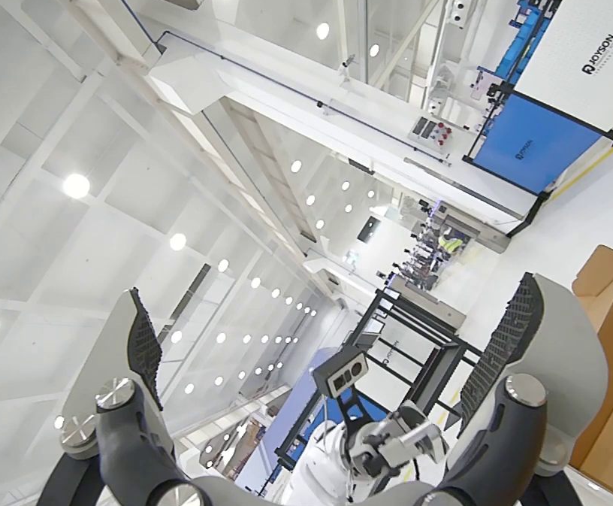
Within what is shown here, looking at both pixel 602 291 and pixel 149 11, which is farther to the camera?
pixel 149 11

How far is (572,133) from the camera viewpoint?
3312 millimetres

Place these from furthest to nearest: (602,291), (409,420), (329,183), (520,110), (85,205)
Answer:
(329,183) > (85,205) > (520,110) > (602,291) > (409,420)

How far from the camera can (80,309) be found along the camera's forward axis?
14.038 feet

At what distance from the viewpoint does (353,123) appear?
3.879m

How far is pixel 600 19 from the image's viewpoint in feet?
7.897

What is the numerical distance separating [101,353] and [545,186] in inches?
193.03

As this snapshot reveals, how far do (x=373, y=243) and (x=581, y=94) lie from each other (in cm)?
359.9

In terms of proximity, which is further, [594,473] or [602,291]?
[602,291]

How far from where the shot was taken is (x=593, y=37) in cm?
254.1

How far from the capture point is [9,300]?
3629 millimetres

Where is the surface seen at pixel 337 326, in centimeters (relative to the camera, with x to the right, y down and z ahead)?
(51.0, 135.6, 656.4)

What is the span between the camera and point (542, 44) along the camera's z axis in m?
2.822

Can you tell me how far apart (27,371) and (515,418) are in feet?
16.844

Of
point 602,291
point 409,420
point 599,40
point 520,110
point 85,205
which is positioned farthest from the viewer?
point 85,205

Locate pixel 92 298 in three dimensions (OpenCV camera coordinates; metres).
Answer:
(-2.558, 0.549, 4.387)

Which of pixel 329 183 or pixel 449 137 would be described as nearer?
pixel 449 137

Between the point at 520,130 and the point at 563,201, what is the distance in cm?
87.3

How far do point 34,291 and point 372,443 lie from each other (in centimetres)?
444.8

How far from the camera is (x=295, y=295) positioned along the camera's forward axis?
22.379ft

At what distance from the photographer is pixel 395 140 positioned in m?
3.926

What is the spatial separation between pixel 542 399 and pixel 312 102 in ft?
13.360

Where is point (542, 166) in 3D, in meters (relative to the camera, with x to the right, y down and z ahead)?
(2.625, -0.978, 3.868)
